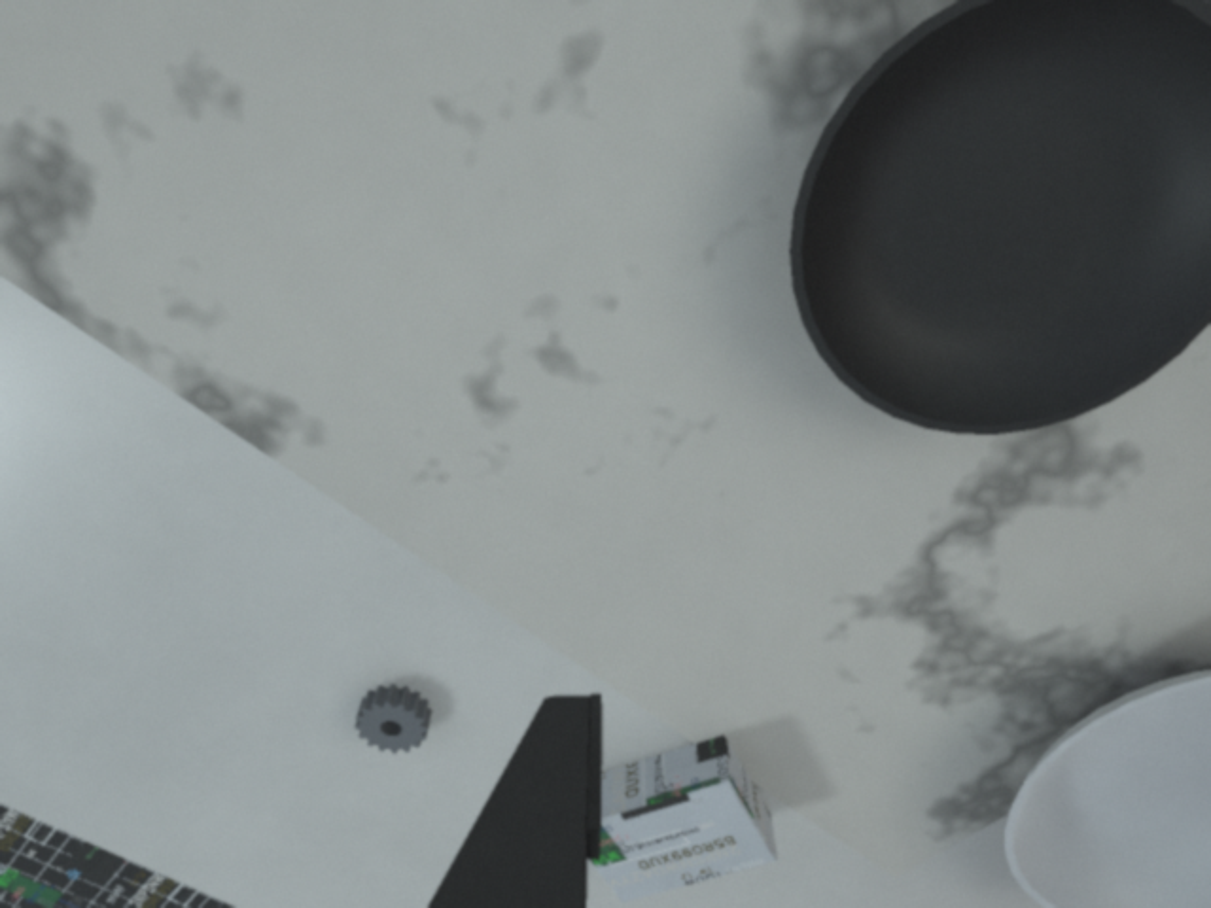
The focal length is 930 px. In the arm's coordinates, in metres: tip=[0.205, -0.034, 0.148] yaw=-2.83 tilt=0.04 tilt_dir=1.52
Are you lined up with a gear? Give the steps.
Gear: at (394, 717)
Spot straight below the gripper: (803, 322)
Offset right in the picture ≈ -0.138 m
Offset up in the picture ≈ -0.151 m
Picture right, in the arm's axes = (cos(yaw), sin(yaw)) = (cos(-2.83), sin(-2.83)) = (-0.952, -0.307)
Picture up, in the arm's axes = (-sin(yaw), cos(yaw)) = (0.307, -0.952)
Move = offset right × picture right + offset up × picture up = -0.138 × (-0.952, -0.307) + (-0.151) × (0.307, -0.952) = (0.085, 0.186) m
Goal = tip + move = (0.205, -0.034) + (0.085, 0.186) = (0.290, 0.152) m
Length of the move = √(0.085² + 0.186²) = 0.205 m
Lined up (within 0.02 m)? 0.205 ≥ 0.02, so no
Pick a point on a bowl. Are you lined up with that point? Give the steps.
Bowl: at (1013, 212)
Spot straight below the gripper: (803, 322)
Offset right in the picture ≈ 0.052 m
Offset up in the picture ≈ 0.032 m
Picture right, in the arm's axes = (cos(yaw), sin(yaw)) = (cos(-2.83), sin(-2.83)) = (-0.952, -0.307)
Picture up, in the arm's axes = (-sin(yaw), cos(yaw)) = (0.307, -0.952)
Move = offset right × picture right + offset up × picture up = 0.052 × (-0.952, -0.307) + 0.032 × (0.307, -0.952) = (-0.040, -0.046) m
Goal = tip + move = (0.205, -0.034) + (-0.040, -0.046) = (0.165, -0.080) m
Length of the move = √((-0.040)² + (-0.046)²) = 0.061 m
Lined up (within 0.02 m)? 0.061 ≥ 0.02, so no
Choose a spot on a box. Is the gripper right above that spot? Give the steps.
Box: at (682, 821)
Spot straight below the gripper: (803, 322)
Offset right in the picture ≈ -0.032 m
Offset up in the picture ≈ -0.191 m
Picture right, in the arm's axes = (cos(yaw), sin(yaw)) = (cos(-2.83), sin(-2.83)) = (-0.952, -0.307)
Picture up, in the arm's axes = (-sin(yaw), cos(yaw)) = (0.307, -0.952)
Move = offset right × picture right + offset up × picture up = -0.032 × (-0.952, -0.307) + (-0.191) × (0.307, -0.952) = (-0.028, 0.192) m
Goal = tip + move = (0.205, -0.034) + (-0.028, 0.192) = (0.177, 0.158) m
Length of the move = √((-0.028)² + 0.192²) = 0.194 m
Lined up (within 0.02 m)? 0.194 ≥ 0.02, so no
